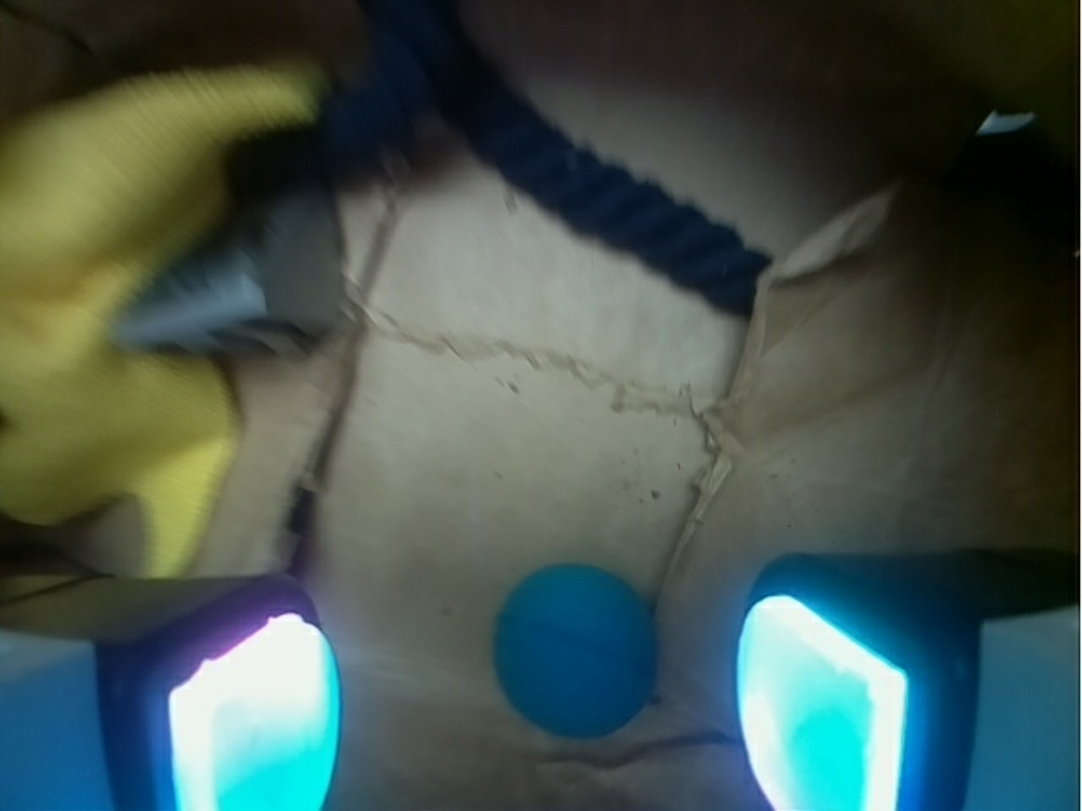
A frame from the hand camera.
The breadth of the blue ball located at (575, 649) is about 4 cm.
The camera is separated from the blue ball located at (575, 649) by 12 cm.
